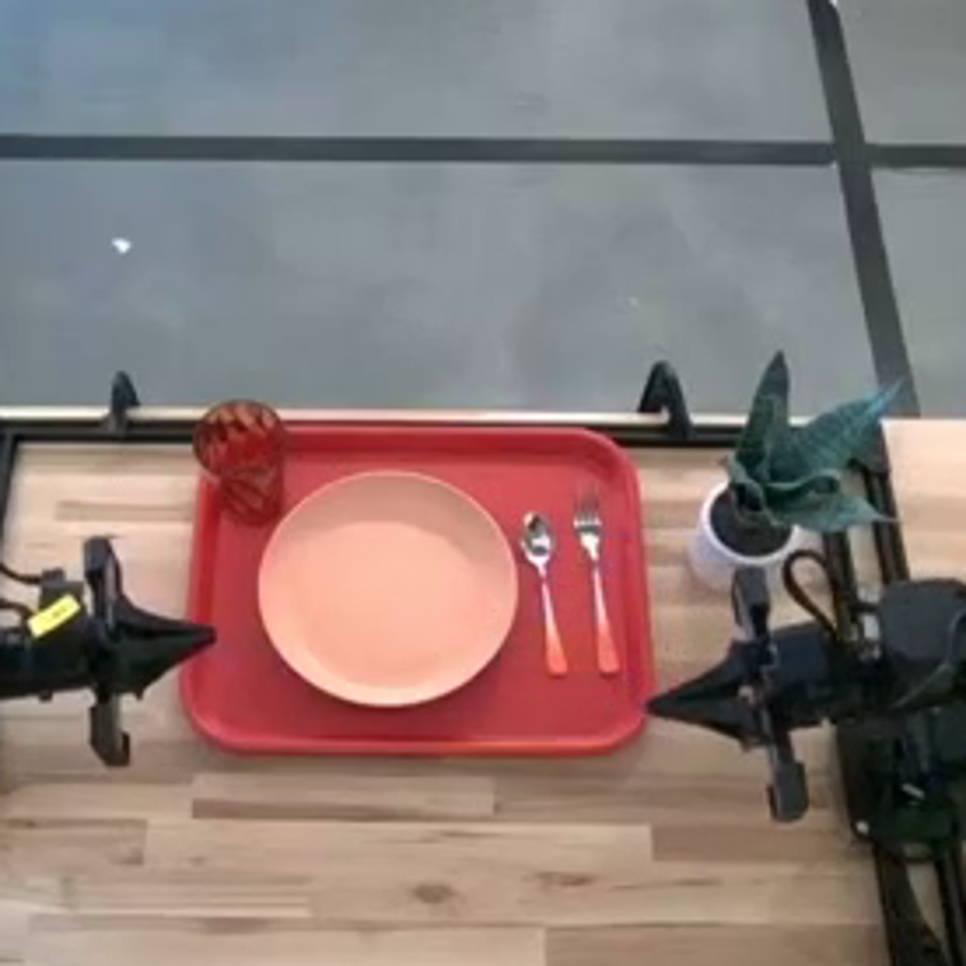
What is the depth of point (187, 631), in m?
0.88
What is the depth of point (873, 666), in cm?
76.7
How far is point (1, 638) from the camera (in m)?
0.86
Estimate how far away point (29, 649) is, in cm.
85.0
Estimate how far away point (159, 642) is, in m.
0.87
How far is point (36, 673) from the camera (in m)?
0.85
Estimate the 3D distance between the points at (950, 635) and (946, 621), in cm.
1.0
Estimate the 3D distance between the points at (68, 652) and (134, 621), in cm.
6.4
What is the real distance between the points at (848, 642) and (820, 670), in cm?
7.2
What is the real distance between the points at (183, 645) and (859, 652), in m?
0.50
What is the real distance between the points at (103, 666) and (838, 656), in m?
0.54
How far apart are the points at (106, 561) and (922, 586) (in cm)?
58.9
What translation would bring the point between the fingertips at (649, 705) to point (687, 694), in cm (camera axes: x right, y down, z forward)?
2.5, -0.8, -1.0
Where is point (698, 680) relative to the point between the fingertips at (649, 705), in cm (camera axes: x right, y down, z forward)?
3.2, -1.9, -1.3
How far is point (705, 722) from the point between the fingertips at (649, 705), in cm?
4.2
